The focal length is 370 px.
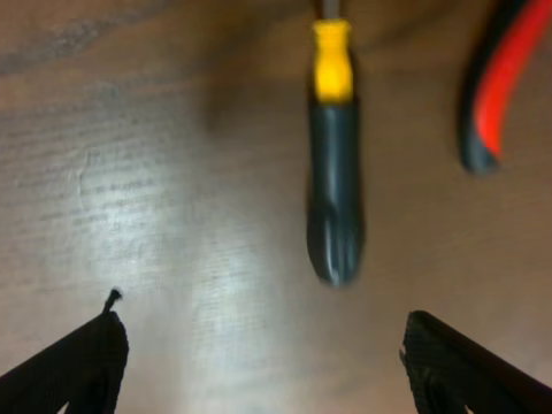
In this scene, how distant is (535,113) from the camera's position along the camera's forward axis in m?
0.144

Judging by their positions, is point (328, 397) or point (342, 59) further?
point (328, 397)

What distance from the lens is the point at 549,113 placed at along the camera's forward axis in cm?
14.5

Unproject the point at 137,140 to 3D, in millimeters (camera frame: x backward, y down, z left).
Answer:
(-134, -24, 51)

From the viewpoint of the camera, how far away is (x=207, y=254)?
0.527 feet

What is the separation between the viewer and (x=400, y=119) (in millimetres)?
140

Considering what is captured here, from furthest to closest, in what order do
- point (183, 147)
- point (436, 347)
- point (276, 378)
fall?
point (276, 378) → point (183, 147) → point (436, 347)

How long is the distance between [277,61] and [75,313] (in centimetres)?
14.3

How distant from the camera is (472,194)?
159mm

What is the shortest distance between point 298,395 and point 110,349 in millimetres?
158

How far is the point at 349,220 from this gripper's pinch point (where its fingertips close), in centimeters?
6.1

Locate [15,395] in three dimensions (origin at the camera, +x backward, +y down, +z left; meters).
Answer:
(-0.057, 0.030, 0.041)

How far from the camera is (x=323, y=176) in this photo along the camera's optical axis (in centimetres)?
13.4

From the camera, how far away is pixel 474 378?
66 millimetres

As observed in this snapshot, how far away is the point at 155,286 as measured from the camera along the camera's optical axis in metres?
0.167

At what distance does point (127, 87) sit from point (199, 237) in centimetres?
6.5

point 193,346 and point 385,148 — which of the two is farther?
point 193,346

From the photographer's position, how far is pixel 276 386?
208 mm

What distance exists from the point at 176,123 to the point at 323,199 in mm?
60

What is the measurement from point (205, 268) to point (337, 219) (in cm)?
6.4

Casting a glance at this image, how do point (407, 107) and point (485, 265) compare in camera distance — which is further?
point (485, 265)

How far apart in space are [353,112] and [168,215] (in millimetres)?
81

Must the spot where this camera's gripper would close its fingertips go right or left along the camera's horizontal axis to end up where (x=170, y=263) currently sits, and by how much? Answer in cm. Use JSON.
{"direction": "left", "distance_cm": 4.2}

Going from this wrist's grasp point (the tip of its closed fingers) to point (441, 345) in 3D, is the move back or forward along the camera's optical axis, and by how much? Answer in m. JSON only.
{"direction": "back", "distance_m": 0.017}

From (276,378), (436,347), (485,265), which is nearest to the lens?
(436,347)

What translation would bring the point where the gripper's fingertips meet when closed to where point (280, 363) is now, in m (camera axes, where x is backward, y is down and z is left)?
(-0.105, 0.049, -0.006)

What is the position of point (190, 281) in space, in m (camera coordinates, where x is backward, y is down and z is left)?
(-0.167, 0.033, 0.039)
